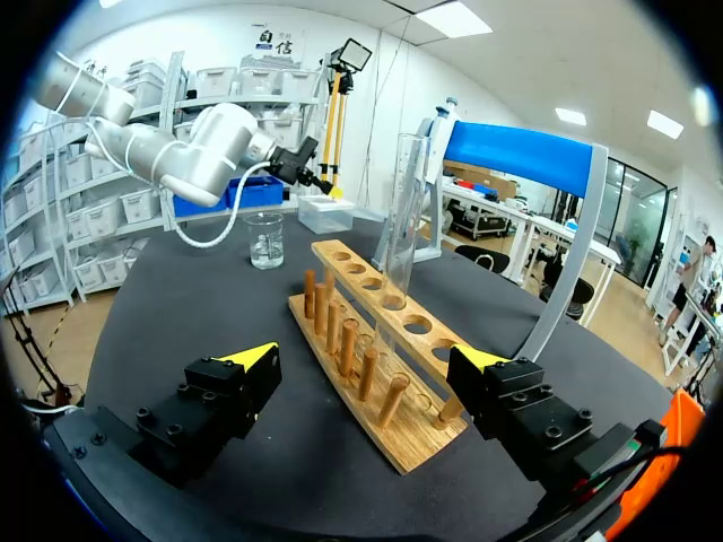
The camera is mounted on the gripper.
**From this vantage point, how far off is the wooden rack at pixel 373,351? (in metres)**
0.154 m

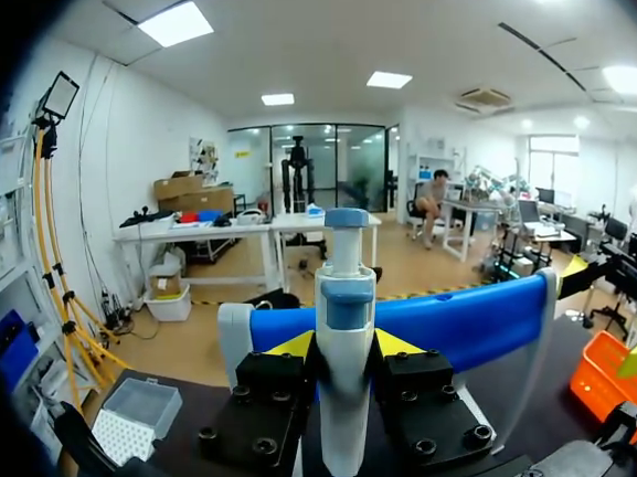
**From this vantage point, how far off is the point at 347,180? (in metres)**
5.707 m

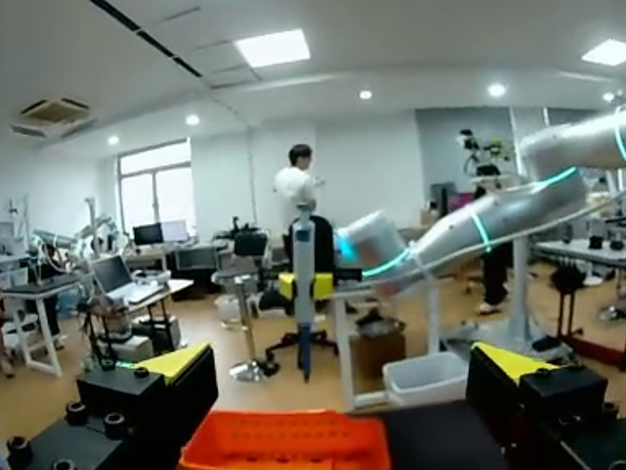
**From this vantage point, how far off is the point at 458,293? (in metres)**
3.714 m

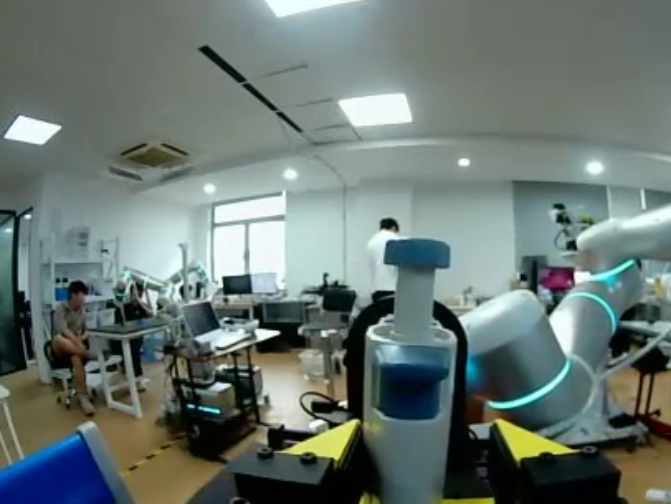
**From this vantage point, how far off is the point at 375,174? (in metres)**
5.032 m

